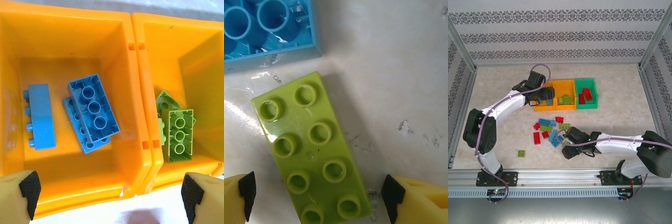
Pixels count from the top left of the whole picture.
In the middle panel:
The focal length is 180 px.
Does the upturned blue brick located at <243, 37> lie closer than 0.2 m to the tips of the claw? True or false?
true
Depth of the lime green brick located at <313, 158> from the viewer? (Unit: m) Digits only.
0.079
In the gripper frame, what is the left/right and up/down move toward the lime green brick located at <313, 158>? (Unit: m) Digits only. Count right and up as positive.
(-0.003, 0.020)
